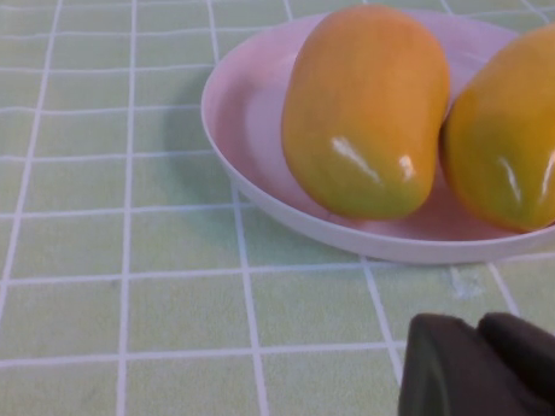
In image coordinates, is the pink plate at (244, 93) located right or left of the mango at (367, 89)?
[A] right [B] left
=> B
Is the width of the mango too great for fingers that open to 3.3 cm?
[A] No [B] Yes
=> B
